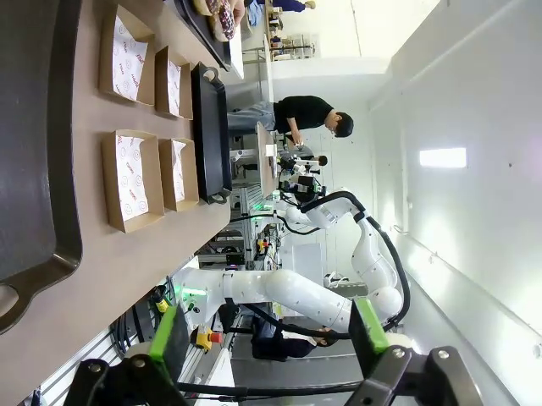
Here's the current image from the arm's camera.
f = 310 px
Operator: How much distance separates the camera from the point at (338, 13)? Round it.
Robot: approx. 161in
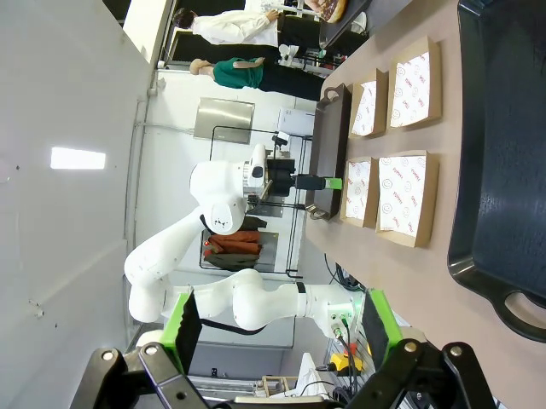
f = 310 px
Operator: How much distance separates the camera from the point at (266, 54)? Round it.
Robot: approx. 107in
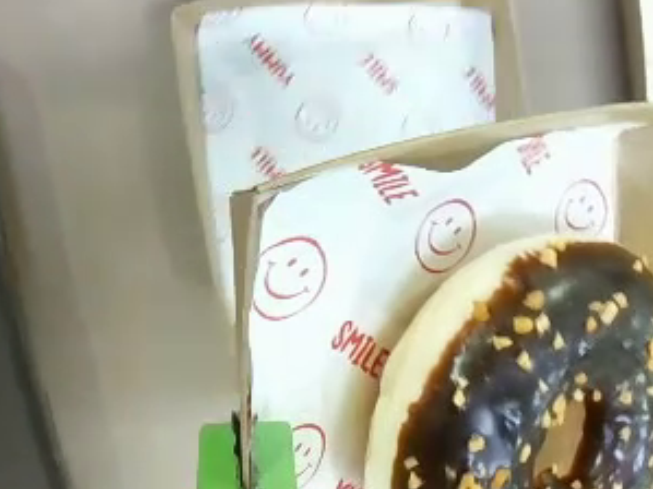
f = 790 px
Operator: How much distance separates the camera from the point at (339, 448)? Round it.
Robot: approx. 6in
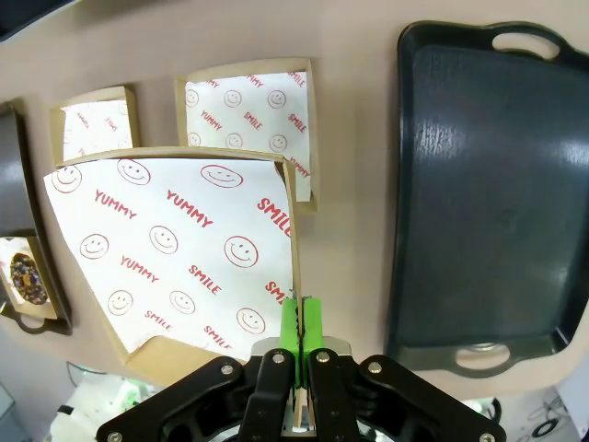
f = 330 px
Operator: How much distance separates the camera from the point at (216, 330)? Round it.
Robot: approx. 7in
